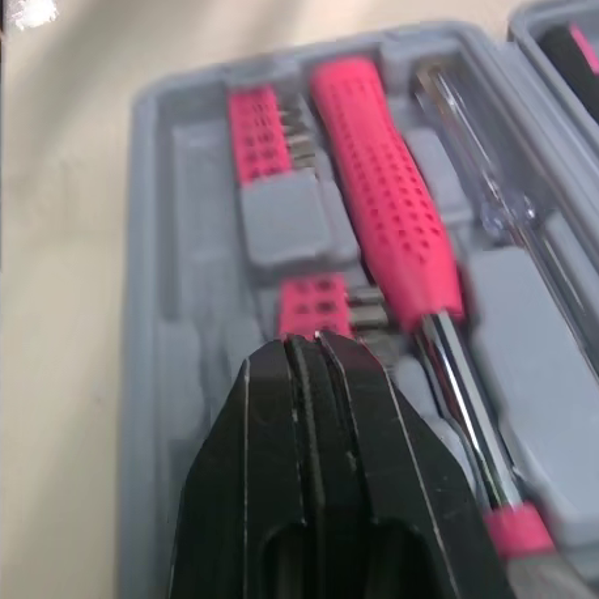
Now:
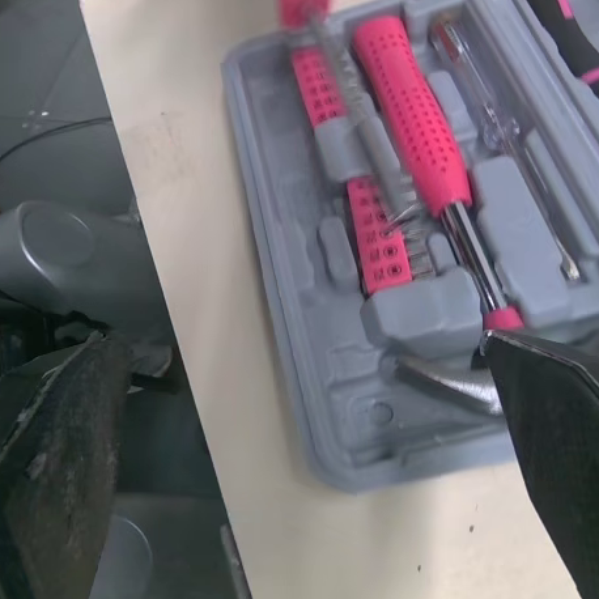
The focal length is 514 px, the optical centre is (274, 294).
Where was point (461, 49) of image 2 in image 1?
[452, 102]
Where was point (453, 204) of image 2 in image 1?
[434, 315]
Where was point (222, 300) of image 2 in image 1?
[73, 432]
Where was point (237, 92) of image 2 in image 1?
[147, 135]
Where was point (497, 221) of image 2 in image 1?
[503, 348]
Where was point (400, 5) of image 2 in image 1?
[375, 47]
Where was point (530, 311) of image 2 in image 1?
[563, 515]
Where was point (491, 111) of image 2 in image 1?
[493, 184]
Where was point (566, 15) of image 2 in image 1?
[595, 70]
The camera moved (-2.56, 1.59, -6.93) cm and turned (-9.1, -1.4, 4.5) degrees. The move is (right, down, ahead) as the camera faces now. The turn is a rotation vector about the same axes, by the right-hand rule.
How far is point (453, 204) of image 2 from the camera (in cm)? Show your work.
Same point in image 1: (434, 315)
Lens distortion: small
With the camera's turn undone = (434, 315) rotated by (9.1, 1.4, -4.5) degrees = (447, 220)
Parallax in y = 220 - 204 = 16 px
Pixels from centre = 220 - 294 = -74 px
Depth = (focal length * move down - pixels from centre * move ahead) / parallax = (514 * 1.59 - (-74) * (-6.93)) / 16 = (817.26 - 512.82) / 16 = 304.44 / 16 = 19.0 cm
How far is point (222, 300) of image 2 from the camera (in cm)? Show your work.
Same point in image 1: (73, 432)
Lens distortion: small
With the camera's turn undone = (73, 432) rotated by (9.1, 1.4, -4.5) degrees = (101, 361)
Parallax in x = 101 - 222 = -121 px
Pixels from centre = 101 - 274 = -173 px
Depth = (focal length * move right - pixels from centre * move ahead) / parallax = (514 * (-2.56) - (-173) * (-6.93)) / (-121) = (-1315.84 - 1198.89) / (-121) = -2514.73 / (-121) = 20.8 cm
